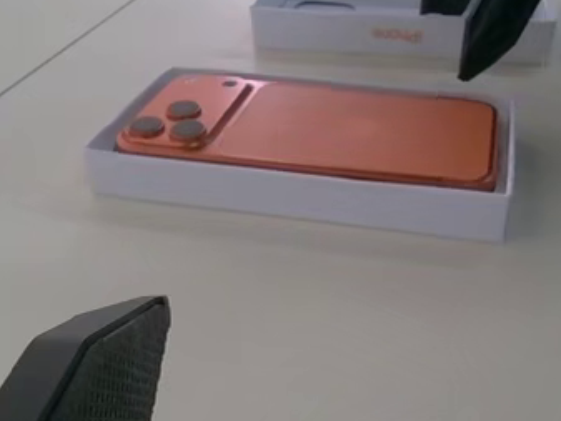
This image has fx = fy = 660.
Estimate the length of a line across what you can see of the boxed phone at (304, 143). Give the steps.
Real size ≈ 17.8 cm
Edge pixels: (114, 121), (514, 169)
Apparent size = √((514 − 114)² + (169 − 121)²) = 403 px
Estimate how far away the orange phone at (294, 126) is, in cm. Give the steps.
Real size ≈ 15.8 cm
Edge pixels: (138, 111), (496, 147)
Apparent size = √((496 − 138)² + (147 − 111)²) = 360 px
Distance = focal length × real size ÷ apparent size = 660 × 15.8 ÷ 360 = 29.0 cm
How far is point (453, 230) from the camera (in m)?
0.258
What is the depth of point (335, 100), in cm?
30.5
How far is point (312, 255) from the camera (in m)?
0.261
